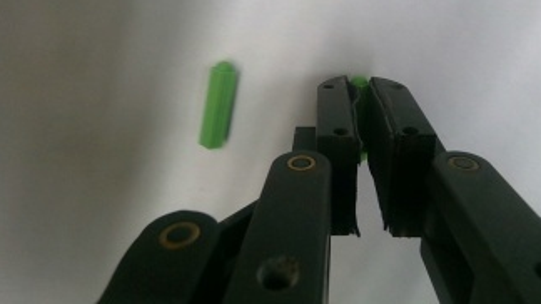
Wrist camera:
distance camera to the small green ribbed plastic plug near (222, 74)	10.5 centimetres.
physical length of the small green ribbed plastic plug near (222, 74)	2.6 centimetres.
